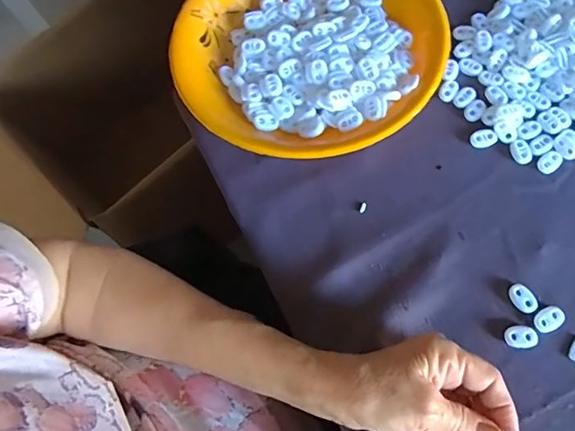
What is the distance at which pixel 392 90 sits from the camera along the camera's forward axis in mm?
399

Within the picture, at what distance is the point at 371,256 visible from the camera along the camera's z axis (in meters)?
0.381

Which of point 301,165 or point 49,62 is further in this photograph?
point 49,62

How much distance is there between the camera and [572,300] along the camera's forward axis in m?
0.347

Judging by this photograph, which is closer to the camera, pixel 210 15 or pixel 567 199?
pixel 567 199

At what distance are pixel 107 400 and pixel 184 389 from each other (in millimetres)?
63

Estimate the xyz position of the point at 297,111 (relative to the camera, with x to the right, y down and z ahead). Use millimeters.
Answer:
(10, -91, 415)

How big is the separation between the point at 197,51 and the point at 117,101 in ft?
2.365

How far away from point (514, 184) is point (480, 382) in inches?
7.04

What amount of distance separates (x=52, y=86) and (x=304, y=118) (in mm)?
817

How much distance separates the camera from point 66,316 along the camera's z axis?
1.154 ft

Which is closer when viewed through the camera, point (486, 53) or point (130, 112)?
point (486, 53)

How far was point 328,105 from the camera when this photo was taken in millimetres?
404

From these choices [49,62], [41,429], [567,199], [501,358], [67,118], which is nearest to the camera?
[41,429]

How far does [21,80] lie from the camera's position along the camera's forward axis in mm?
997

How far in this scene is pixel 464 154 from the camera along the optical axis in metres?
0.405

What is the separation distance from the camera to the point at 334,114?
0.403 metres

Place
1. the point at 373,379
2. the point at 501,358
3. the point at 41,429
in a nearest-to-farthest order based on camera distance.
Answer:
the point at 41,429
the point at 373,379
the point at 501,358

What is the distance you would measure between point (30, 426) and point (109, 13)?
856 mm

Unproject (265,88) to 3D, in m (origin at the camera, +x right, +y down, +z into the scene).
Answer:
(-0.019, -0.114, 0.426)

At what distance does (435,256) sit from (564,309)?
0.102 meters

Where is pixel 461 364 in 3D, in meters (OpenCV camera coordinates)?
(0.107, 0.091, 0.288)

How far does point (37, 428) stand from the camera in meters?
0.226
